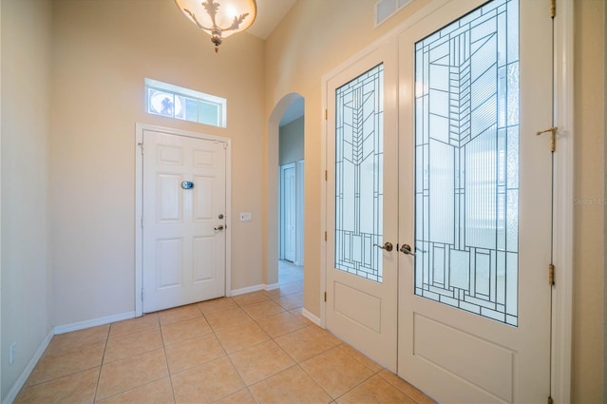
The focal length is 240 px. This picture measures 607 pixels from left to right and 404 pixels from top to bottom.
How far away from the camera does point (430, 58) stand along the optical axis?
1.67 metres

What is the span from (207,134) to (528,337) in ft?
11.8

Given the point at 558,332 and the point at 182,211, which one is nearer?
the point at 558,332

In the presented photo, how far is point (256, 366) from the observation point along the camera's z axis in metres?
1.94

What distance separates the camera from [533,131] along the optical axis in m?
1.21

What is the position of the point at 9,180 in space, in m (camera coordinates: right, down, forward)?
(-2.03, -0.15, 1.64)

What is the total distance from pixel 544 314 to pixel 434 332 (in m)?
0.63

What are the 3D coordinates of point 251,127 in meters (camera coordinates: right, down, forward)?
(-0.81, -1.15, 3.66)

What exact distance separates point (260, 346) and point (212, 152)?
248cm

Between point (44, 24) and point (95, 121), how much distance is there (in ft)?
2.88

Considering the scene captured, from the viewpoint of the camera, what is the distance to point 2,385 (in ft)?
4.91

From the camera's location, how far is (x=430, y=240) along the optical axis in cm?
165

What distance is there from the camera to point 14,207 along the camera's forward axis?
1.70 meters

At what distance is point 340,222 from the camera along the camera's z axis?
237 cm

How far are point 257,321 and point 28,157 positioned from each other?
8.38ft

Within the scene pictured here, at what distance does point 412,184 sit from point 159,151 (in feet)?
9.54

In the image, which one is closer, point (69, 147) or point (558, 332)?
point (558, 332)

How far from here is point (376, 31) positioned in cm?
203

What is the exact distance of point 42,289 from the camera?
7.13 ft

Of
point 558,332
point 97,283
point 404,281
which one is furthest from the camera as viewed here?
point 97,283

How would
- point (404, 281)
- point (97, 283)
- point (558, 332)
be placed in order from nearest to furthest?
point (558, 332), point (404, 281), point (97, 283)

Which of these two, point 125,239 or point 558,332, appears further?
point 125,239

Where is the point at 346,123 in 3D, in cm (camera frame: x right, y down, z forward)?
(42, -78, 232)
